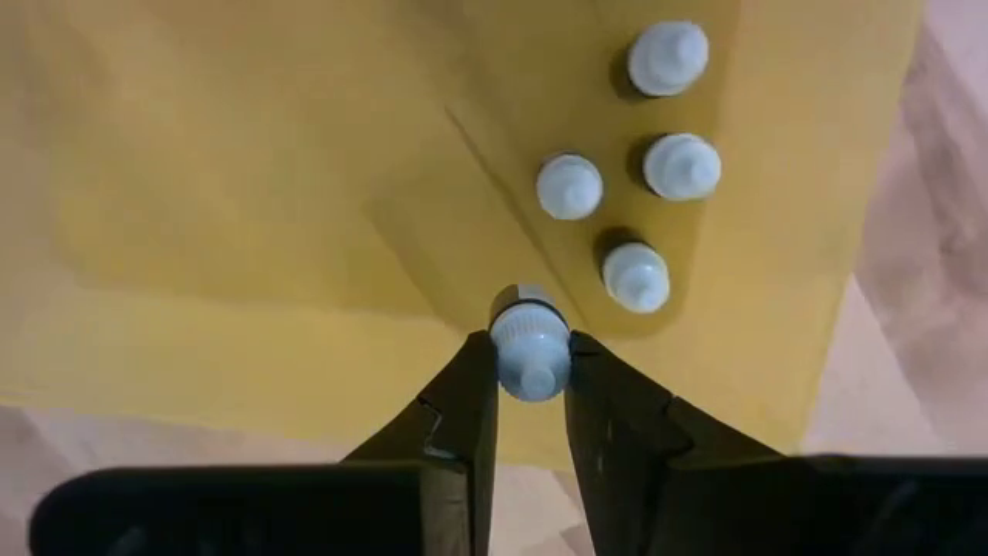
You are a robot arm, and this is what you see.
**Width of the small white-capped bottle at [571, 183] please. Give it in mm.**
Somewhere near 18 mm.

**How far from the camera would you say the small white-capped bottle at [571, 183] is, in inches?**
5.2 in, roughly.

